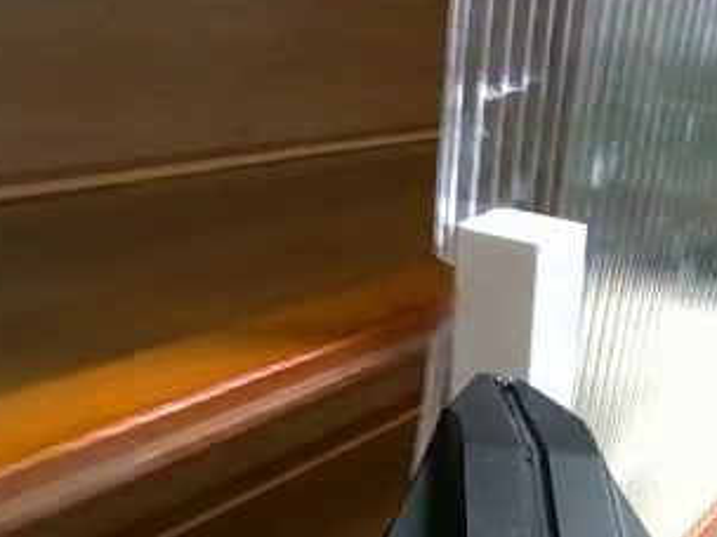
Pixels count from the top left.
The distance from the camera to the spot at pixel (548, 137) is 182 mm.
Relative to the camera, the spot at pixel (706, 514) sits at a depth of 419 mm.
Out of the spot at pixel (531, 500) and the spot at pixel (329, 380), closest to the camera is the spot at pixel (531, 500).
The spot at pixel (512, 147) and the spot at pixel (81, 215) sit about 171 mm from each other.
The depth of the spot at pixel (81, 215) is 300 mm.
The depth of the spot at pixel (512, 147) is 173 mm.
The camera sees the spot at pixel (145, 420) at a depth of 207 mm.
